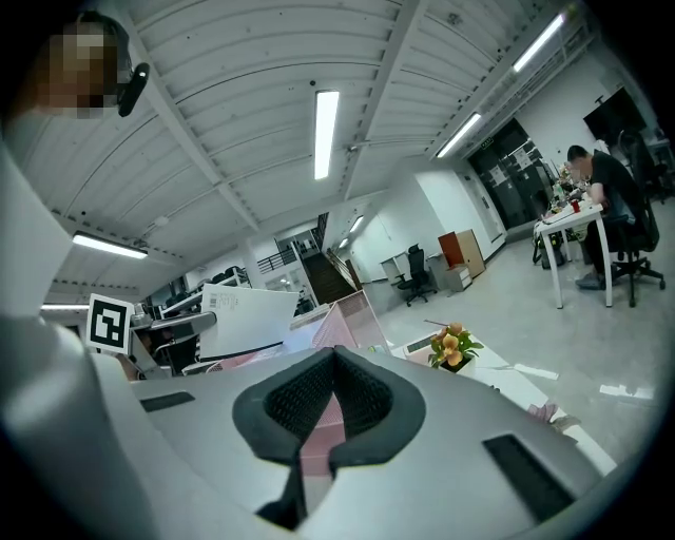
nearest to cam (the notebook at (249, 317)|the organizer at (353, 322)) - the notebook
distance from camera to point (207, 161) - 1.20 m
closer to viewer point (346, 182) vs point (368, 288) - point (346, 182)
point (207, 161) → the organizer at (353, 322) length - 2.03 m
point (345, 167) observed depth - 2.57 m
